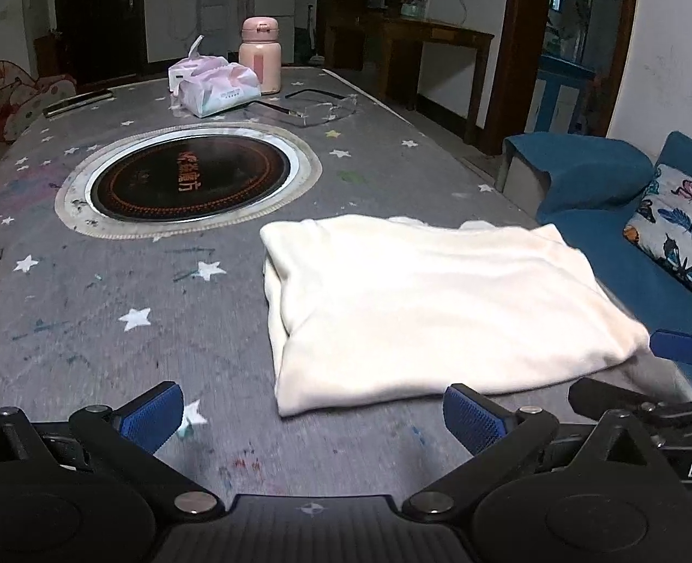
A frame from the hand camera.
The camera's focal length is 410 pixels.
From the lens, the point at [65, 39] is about 3007 millimeters away.
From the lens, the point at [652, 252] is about 986 millimeters away.
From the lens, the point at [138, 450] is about 72 millimeters away.
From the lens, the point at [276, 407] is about 210 millimeters away.
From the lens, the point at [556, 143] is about 1091 millimeters away.
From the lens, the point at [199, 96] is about 548 millimeters away.
